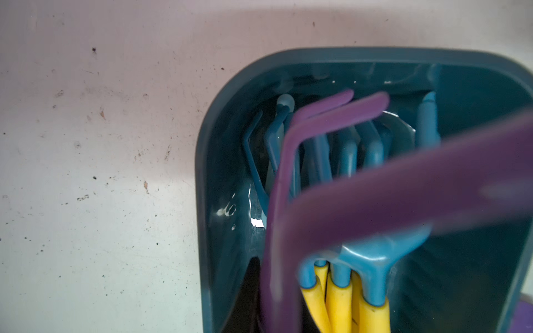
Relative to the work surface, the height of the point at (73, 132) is 0 inches.
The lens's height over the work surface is 6 inches.
